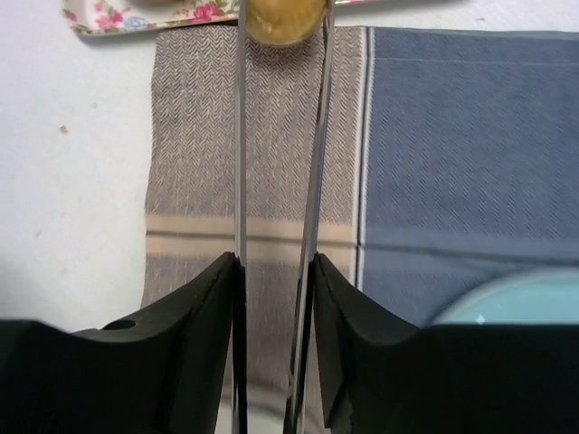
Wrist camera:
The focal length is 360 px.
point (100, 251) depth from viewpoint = 26 centimeters
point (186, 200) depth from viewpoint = 25 centimeters
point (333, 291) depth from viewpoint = 10 centimeters
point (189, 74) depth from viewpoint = 24 centimeters
